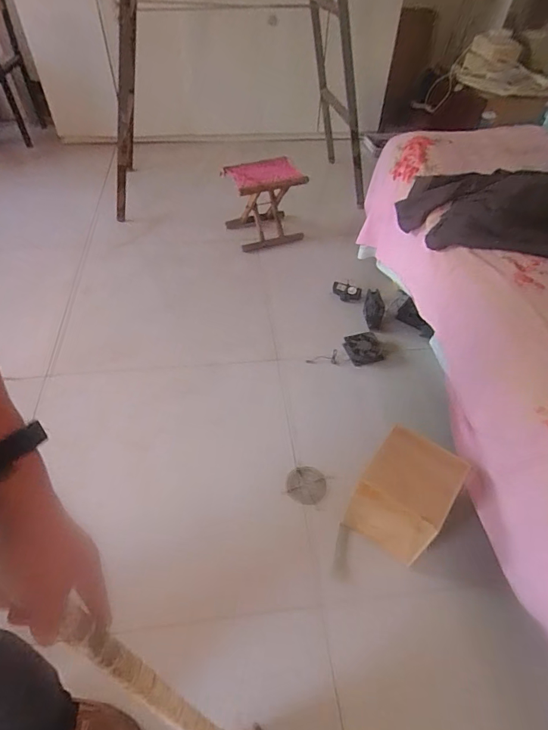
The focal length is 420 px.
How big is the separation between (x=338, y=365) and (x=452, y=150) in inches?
29.32

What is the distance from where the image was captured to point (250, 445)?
1281 millimetres

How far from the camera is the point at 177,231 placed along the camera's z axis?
203.9 centimetres

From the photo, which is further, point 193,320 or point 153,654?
point 193,320

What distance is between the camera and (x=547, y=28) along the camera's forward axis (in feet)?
6.243

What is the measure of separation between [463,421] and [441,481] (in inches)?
10.86

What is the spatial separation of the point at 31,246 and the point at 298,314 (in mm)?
1315

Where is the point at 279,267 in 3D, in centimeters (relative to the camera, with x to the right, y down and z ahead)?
(2.4, -42.0, 181.7)

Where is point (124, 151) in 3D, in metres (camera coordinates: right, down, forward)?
(-0.743, -1.063, 2.109)

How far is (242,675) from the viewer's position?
92.1 cm

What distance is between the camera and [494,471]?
0.967m

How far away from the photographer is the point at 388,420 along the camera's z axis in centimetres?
129.1

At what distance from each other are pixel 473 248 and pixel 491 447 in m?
0.487

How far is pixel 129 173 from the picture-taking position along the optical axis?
2.254 meters

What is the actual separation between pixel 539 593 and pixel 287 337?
100.7 cm

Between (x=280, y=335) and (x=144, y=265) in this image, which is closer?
(x=280, y=335)

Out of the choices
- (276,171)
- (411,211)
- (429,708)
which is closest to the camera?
(429,708)

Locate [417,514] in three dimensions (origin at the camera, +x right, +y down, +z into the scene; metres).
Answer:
(0.300, 0.312, 0.886)

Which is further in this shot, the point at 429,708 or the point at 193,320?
the point at 193,320

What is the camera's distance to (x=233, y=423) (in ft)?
4.337

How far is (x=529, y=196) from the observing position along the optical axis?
104.2 cm

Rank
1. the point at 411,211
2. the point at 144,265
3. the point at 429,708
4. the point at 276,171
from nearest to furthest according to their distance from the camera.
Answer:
1. the point at 429,708
2. the point at 411,211
3. the point at 276,171
4. the point at 144,265

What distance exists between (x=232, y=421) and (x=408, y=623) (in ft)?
2.306
